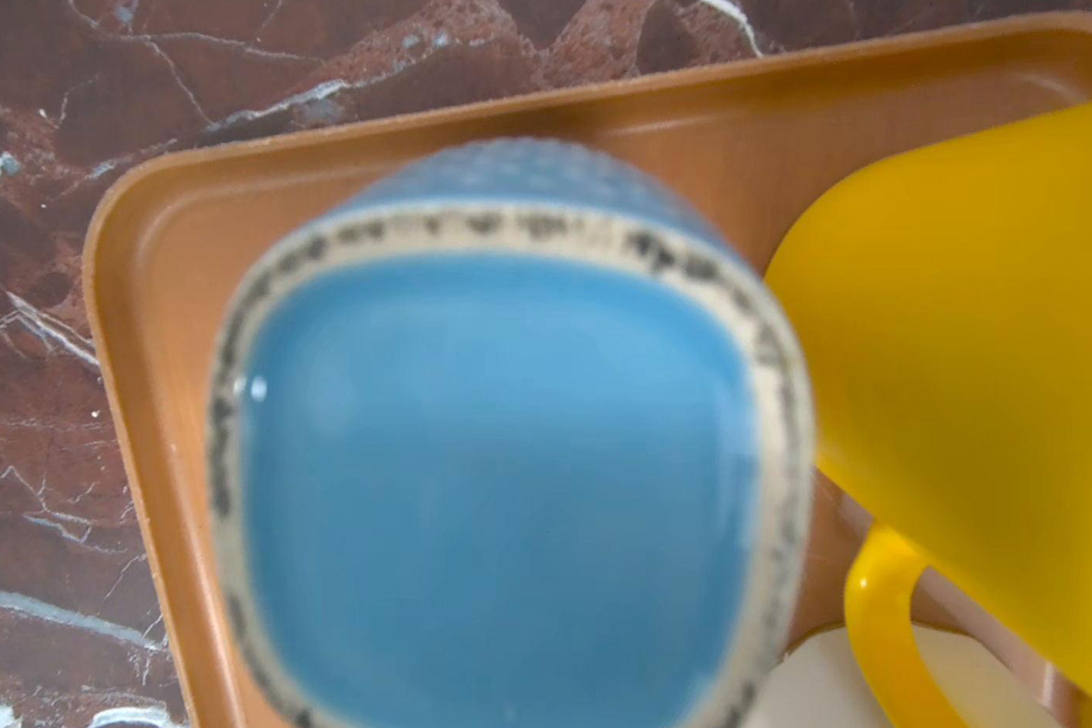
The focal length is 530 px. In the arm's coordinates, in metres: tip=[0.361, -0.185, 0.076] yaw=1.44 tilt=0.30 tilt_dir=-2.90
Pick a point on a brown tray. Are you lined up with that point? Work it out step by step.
Brown tray: at (748, 134)
Where the gripper would land: (512, 505)
Offset right in the picture ≈ 0.059 m
Offset up in the picture ≈ 0.097 m
Picture right, in the arm's axes = (cos(yaw), sin(yaw)) = (cos(1.44), sin(1.44)) = (0.130, 0.991)
Picture up, in the arm's axes = (-sin(yaw), cos(yaw)) = (-0.991, 0.130)
Move = offset right × picture right + offset up × picture up = 0.059 × (0.130, 0.991) + 0.097 × (-0.991, 0.130) = (-0.088, 0.071) m
Goal = tip + move = (0.361, -0.185) + (-0.088, 0.071) = (0.273, -0.114) m
Length of the move = √((-0.088)² + 0.071²) = 0.113 m
Lined up (within 0.02 m)? 0.113 ≥ 0.02, so no
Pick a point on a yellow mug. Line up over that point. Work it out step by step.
Yellow mug: at (1008, 284)
Where the gripper would land: (512, 505)
Offset right in the picture ≈ 0.065 m
Offset up in the picture ≈ 0.065 m
Picture right, in the arm's axes = (cos(yaw), sin(yaw)) = (cos(1.44), sin(1.44)) = (0.130, 0.991)
Picture up, in the arm's axes = (-sin(yaw), cos(yaw)) = (-0.991, 0.130)
Move = offset right × picture right + offset up × picture up = 0.065 × (0.130, 0.991) + 0.065 × (-0.991, 0.130) = (-0.056, 0.073) m
Goal = tip + move = (0.361, -0.185) + (-0.056, 0.073) = (0.305, -0.112) m
Length of the move = √((-0.056)² + 0.073²) = 0.092 m
Lined up already (within 0.02 m)? 0.092 ≥ 0.02, so no
